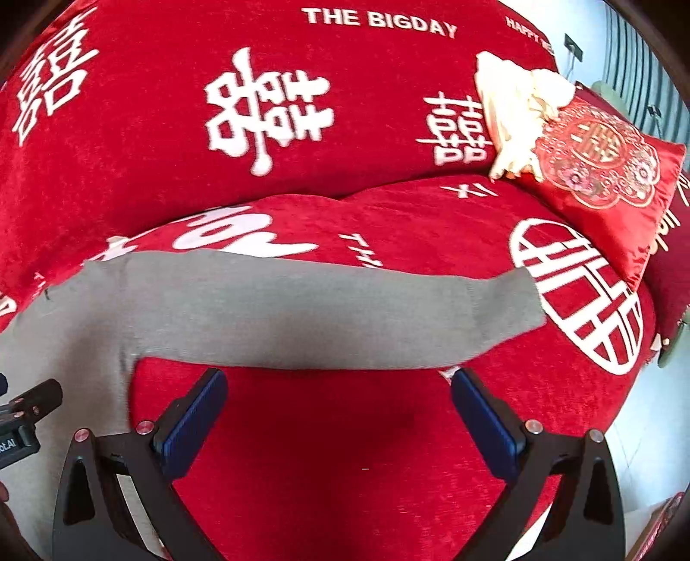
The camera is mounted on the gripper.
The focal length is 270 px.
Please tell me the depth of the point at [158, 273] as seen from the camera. 24.9 cm
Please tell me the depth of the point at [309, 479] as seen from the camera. 13.6 cm
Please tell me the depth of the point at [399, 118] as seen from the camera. 36.3 cm
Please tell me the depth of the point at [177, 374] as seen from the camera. 17.6 cm
